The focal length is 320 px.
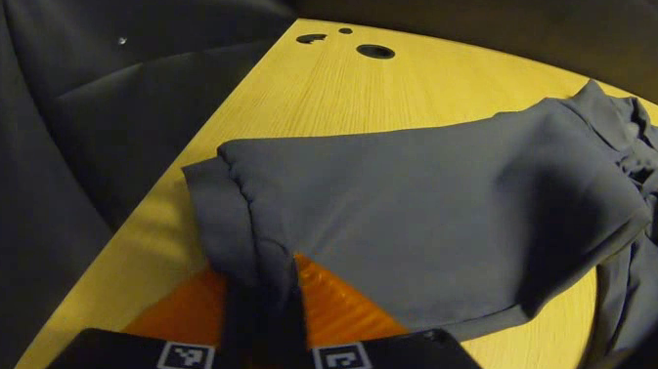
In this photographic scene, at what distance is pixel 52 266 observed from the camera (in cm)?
34.2

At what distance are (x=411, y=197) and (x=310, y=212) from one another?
0.223ft

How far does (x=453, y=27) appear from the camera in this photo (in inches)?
17.53

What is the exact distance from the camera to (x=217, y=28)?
1.374ft

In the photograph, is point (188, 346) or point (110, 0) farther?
point (110, 0)

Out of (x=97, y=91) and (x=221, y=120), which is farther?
(x=97, y=91)

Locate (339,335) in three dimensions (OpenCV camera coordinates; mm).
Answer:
(6, 56, 91)

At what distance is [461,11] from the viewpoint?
0.408m

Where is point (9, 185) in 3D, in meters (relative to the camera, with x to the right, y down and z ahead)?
(-0.430, 0.034, 0.263)

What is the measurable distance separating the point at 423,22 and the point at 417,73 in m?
0.175

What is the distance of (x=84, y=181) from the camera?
397 mm

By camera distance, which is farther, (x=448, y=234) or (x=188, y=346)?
(x=448, y=234)

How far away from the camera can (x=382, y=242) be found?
17.2 cm

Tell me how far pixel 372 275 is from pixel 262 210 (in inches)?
2.71

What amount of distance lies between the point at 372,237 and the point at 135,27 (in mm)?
460

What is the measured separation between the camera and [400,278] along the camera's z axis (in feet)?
0.514

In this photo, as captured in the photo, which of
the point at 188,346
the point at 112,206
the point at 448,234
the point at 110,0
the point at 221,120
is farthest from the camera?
the point at 112,206

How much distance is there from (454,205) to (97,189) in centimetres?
52.0

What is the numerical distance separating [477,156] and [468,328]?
0.153m

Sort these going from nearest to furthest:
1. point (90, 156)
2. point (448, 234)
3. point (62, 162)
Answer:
point (448, 234) → point (62, 162) → point (90, 156)

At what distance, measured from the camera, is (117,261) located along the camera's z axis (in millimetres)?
143

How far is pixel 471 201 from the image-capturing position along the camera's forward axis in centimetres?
20.2

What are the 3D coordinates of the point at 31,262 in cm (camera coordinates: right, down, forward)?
(-43.8, 17.4, 30.9)
